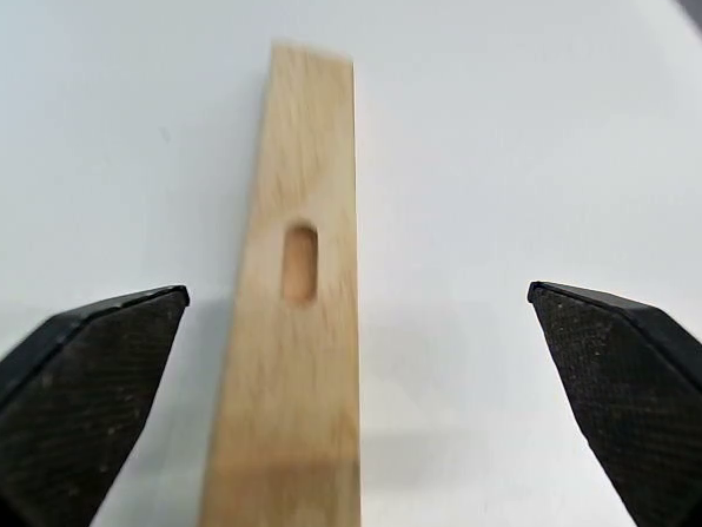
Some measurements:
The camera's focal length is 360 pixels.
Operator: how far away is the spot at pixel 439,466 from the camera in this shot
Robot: About 11.5 cm
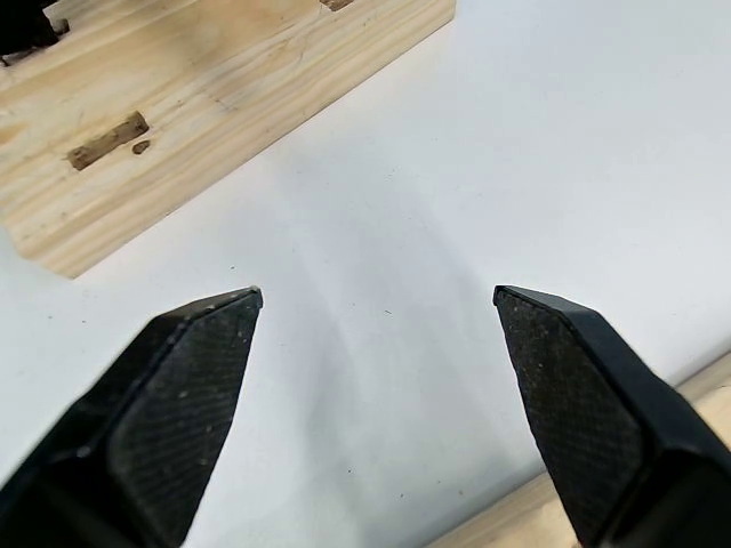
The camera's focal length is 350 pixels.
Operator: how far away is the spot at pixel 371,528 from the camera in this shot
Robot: About 11.8 cm
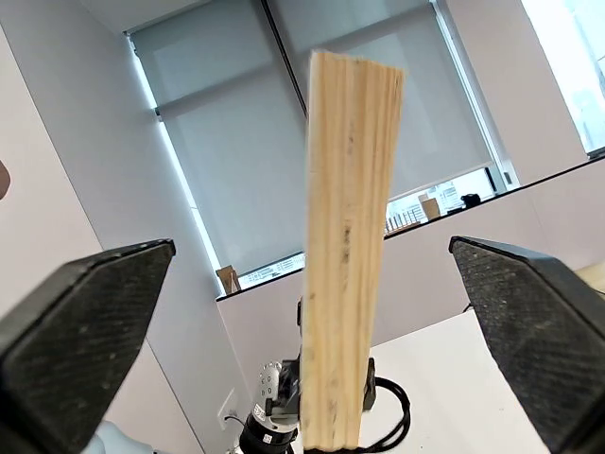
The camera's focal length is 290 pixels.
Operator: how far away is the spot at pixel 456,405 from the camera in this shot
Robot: About 56.3 cm
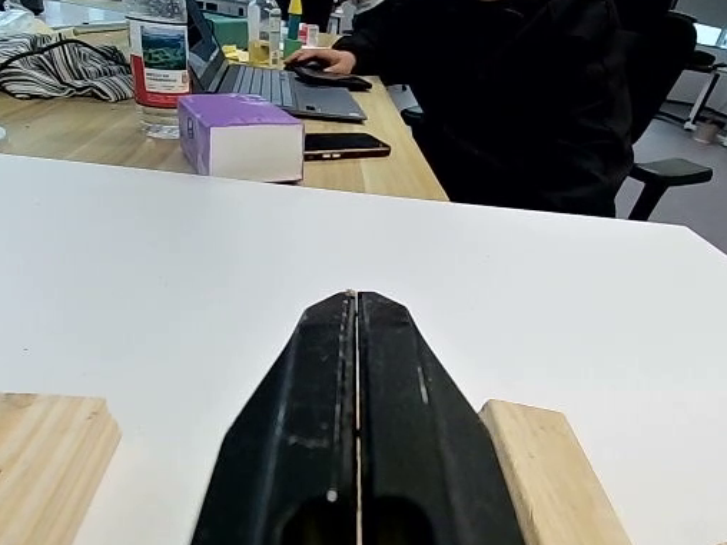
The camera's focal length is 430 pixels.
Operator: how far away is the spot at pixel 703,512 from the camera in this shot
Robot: About 19.3 cm
